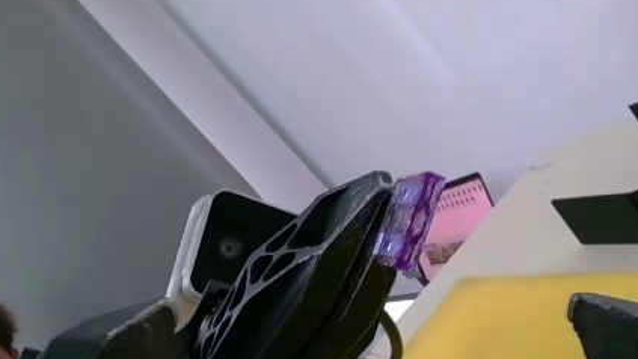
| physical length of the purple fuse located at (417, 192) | 1.9 centimetres |
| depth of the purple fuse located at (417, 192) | 11.3 centimetres |
